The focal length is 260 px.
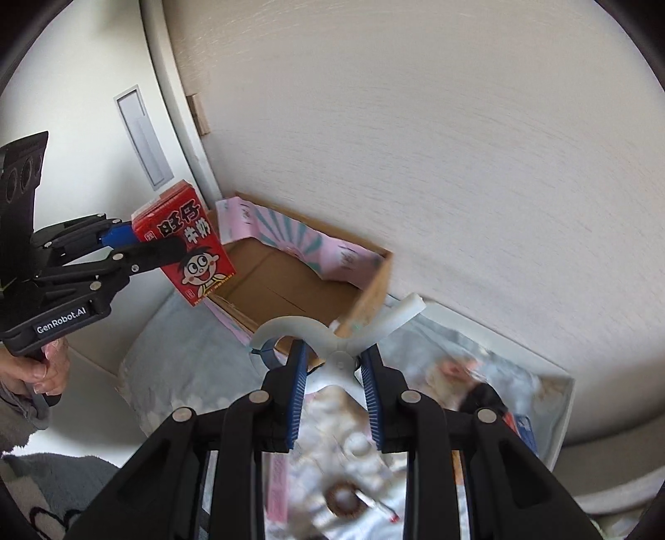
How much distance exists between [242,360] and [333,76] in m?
0.366

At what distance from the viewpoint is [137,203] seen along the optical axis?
326 millimetres

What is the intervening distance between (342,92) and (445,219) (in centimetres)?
15.9

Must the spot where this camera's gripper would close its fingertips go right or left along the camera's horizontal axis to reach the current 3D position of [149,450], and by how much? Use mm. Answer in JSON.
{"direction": "left", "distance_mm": 52}

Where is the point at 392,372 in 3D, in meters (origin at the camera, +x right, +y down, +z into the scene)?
(0.023, 0.034, 0.091)

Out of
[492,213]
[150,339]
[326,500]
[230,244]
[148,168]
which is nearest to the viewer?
[492,213]

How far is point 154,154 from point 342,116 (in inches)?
12.83

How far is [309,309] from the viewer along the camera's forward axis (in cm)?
37.4

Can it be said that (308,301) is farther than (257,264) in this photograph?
No

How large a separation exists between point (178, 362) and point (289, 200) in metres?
0.313

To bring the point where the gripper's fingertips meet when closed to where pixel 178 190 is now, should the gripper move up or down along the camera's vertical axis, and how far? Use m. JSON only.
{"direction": "up", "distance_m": 0.095}

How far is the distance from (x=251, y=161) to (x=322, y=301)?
0.246 m

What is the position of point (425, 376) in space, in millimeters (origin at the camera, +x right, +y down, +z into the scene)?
(121, 121, 297)

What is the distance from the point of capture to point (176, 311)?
1.317ft

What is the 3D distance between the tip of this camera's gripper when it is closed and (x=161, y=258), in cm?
11.8

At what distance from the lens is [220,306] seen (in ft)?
0.906

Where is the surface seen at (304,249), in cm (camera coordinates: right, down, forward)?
(-4.2, -5.1, 38.4)

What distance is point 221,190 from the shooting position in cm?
47.8

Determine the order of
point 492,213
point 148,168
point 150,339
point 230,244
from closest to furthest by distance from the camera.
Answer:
point 492,213 < point 148,168 < point 150,339 < point 230,244

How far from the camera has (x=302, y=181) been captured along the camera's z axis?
12.64 inches

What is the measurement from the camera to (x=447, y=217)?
224 mm

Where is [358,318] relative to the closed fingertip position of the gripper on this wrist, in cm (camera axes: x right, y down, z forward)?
(2.7, 0.2, 14.0)

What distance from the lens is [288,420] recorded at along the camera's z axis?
0.070 m

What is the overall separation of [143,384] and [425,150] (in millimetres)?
506

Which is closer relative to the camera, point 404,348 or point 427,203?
point 427,203

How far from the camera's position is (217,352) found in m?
0.350
